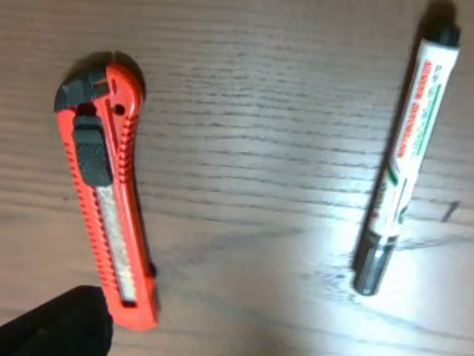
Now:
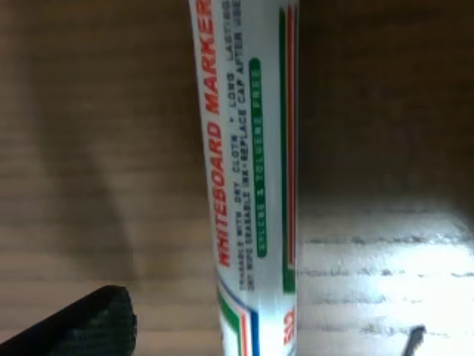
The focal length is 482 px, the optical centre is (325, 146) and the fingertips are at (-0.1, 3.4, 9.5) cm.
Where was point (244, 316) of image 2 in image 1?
[401, 179]
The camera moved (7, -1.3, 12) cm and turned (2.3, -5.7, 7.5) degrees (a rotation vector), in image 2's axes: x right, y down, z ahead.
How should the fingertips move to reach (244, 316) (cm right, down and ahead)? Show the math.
Same point in image 1: (401, 179)
Lens distortion: small
Corrected for the turn = (401, 179) rotated by (-2.3, 5.7, -7.5) degrees = (456, 186)
Disparity in x = 456 - 244 = 212 px
Pixels from centre = 456 - 325 = 131 px
Depth = (focal length * move right - pixels from centre * move ahead) / disparity = (482 * 7 - 131 * 12) / 212 = (3374 - 1572) / 212 = 1802 / 212 = 8.5 cm
Right of the camera = (x - centre x) * depth / focal length = (244 - 325) * 8.5 / 482 = -1.4 cm
Down from the camera = (y - centre y) * depth / focal length = (316 - 146) * 8.5 / 482 = 3.0 cm
Offset = (right, down, depth) - fingertips = (-1.4, 3.0, 8.5) - (-0.1, 3.4, 9.5) = (-1.3, -0.4, -1.0) cm
Between the fingers? yes
